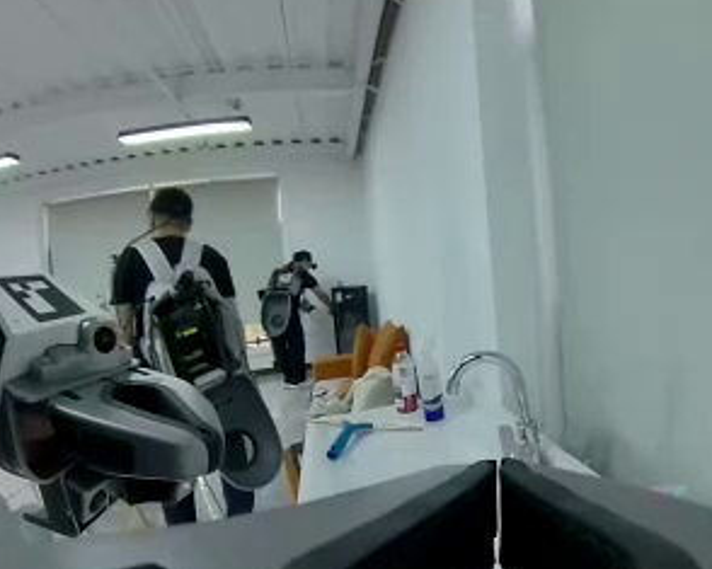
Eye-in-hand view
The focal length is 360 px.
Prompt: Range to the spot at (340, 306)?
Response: approx. 4.3 meters

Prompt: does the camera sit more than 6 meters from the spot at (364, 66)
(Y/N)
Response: N

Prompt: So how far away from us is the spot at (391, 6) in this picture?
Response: approx. 1.9 meters

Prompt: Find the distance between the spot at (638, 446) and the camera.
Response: approx. 0.6 meters

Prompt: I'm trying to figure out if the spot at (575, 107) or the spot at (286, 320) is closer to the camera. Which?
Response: the spot at (575, 107)

